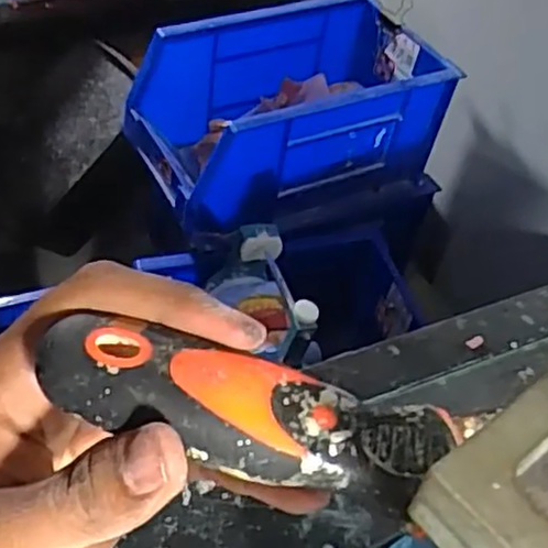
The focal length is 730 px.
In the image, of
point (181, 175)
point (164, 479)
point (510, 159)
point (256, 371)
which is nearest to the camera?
point (164, 479)

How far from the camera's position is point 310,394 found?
19.9cm

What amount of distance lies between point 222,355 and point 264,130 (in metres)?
0.309

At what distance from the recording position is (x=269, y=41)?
57.6 centimetres

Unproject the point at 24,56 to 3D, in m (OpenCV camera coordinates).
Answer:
(-0.230, -0.200, 0.649)

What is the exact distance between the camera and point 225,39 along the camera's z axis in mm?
553

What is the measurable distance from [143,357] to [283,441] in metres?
0.042

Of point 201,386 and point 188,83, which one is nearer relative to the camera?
point 201,386

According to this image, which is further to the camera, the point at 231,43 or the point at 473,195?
the point at 473,195

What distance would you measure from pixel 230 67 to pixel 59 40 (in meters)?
0.189

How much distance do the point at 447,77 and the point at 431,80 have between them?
13mm

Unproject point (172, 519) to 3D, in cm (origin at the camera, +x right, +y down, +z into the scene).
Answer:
(-4.7, 11.2, 34.6)

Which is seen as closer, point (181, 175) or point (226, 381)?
point (226, 381)

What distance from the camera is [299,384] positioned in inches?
7.91

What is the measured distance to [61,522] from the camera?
19.0cm

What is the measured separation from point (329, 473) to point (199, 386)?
3.9 cm

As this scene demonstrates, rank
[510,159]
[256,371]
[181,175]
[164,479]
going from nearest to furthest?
[164,479]
[256,371]
[181,175]
[510,159]

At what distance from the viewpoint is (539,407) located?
0.517ft

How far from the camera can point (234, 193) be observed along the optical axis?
51.8 centimetres

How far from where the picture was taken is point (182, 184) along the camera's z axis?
0.516 m

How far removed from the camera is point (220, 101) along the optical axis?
59.9 cm

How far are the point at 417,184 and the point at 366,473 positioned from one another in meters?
0.456

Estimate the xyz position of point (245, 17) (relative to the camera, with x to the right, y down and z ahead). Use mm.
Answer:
(-21, -200, 556)
